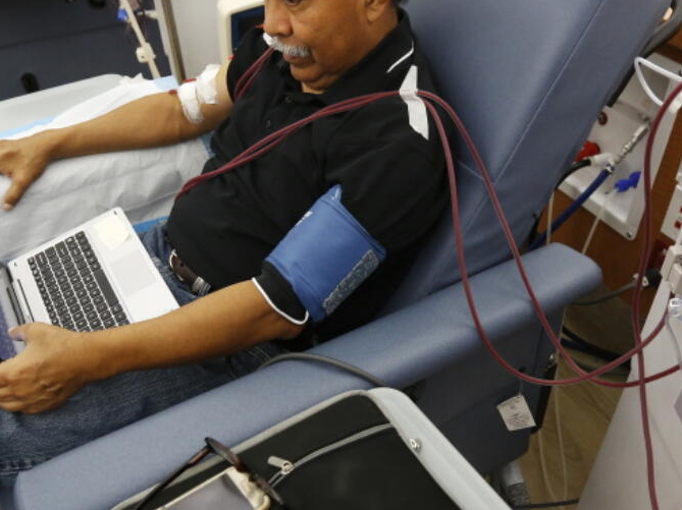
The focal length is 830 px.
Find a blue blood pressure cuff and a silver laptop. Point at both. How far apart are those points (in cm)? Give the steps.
Blue blood pressure cuff: at (320, 262), depth: about 92.5 cm
Silver laptop: at (28, 283), depth: about 112.8 cm
Difference across the image: about 41.7 cm
Depth difference = 112.8 - 92.5 = 20.3 cm
Straight-line distance = sqrt(difference across the image^2 + depth difference^2) = sqrt(41.7^2 + 20.3^2) = 46.4 cm
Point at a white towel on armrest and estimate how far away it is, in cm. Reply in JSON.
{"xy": [62, 183], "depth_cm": 121.1}
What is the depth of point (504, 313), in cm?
93.7
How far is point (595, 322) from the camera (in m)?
1.735
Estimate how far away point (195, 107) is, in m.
1.292
